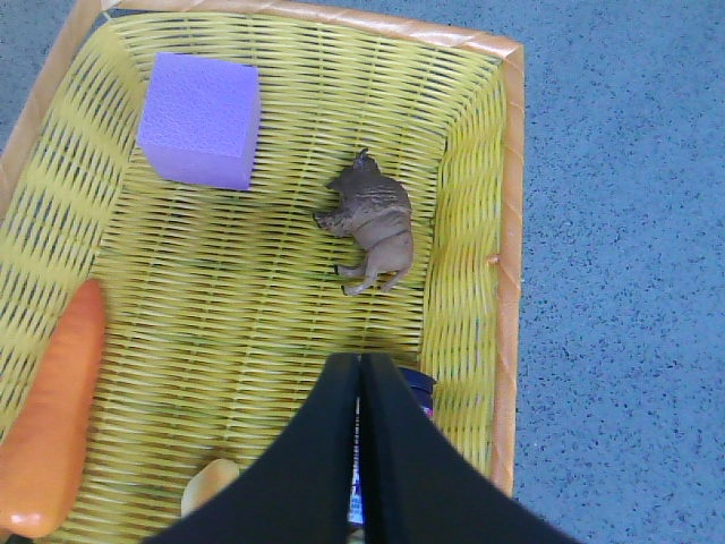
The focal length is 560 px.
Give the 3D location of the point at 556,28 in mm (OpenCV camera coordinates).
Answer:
(157, -182, 446)

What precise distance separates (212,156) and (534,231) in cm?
21.9

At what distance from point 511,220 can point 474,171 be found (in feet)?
0.17

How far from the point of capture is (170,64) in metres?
0.33

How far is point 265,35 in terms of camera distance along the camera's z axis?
0.37 metres

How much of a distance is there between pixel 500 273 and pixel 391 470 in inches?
9.82

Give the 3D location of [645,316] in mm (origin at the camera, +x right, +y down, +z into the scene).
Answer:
(189, 38, 371)

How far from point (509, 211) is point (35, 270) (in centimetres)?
27.0

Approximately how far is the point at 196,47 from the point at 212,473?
0.872ft

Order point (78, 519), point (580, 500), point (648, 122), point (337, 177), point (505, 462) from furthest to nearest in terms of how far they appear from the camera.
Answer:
point (648, 122)
point (337, 177)
point (580, 500)
point (78, 519)
point (505, 462)

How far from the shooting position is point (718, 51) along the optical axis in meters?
0.45

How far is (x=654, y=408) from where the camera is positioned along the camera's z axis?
351mm

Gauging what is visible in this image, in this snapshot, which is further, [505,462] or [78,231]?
[78,231]

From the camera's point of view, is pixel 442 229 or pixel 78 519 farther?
pixel 442 229

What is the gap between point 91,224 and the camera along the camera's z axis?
0.35 meters

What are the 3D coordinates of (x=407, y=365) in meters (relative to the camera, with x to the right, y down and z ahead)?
(0.030, 0.066, 0.344)

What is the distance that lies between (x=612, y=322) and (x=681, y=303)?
0.05 m

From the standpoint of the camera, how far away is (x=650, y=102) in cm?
42.7

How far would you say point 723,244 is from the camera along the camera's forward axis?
15.42 inches

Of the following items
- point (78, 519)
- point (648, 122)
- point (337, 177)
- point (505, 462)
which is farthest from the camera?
point (648, 122)

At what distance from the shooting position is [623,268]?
15.01 inches

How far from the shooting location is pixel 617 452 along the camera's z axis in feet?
1.12
